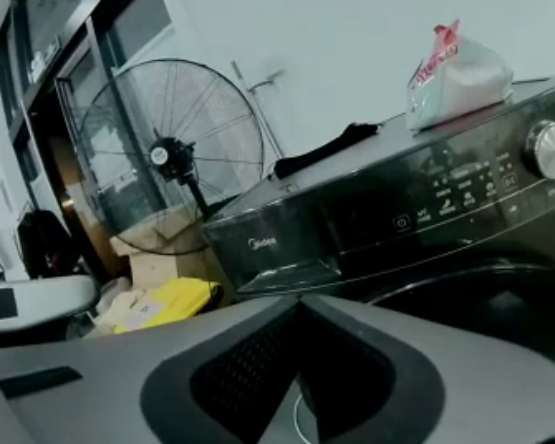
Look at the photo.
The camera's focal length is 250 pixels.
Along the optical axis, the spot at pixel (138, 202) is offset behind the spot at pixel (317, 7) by 50.5 in.
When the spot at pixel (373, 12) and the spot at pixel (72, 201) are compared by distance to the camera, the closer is the spot at pixel (373, 12).
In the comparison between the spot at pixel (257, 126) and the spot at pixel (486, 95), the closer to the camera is the spot at pixel (486, 95).
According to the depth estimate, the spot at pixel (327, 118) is 36.9 in from the camera.
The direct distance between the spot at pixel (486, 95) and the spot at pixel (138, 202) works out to 91.1 in.
